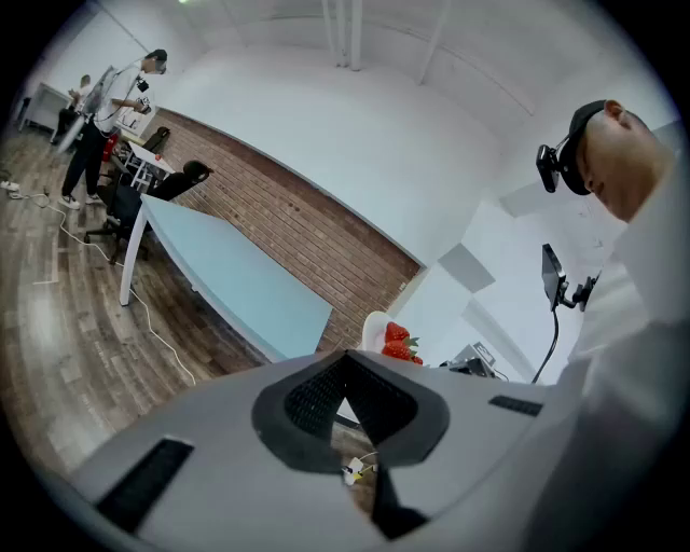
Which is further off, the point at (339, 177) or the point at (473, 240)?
the point at (339, 177)
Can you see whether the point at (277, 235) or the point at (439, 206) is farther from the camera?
the point at (277, 235)
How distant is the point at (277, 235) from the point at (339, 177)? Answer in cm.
66.6 centimetres
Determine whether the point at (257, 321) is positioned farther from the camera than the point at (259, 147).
no
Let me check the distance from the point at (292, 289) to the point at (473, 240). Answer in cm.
122.6 centimetres
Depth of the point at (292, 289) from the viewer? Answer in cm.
103.6 centimetres
